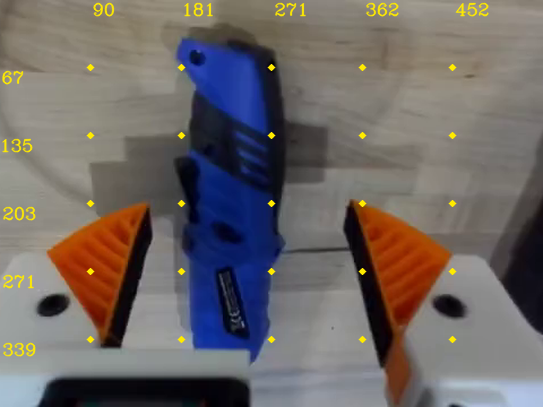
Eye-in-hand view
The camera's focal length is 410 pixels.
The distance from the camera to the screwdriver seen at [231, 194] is 19.7 cm.
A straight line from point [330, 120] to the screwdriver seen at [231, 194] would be 7.4 cm long.
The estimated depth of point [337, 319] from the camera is 30.6 cm.
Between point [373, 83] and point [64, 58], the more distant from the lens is point [373, 83].
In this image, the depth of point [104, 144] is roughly 21.1 cm.
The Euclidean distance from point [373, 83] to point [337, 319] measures 16.8 cm.
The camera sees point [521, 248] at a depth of 30.2 cm.
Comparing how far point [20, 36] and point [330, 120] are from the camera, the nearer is point [20, 36].
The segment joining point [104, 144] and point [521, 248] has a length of 28.4 cm.
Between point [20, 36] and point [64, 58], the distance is 2.1 cm.
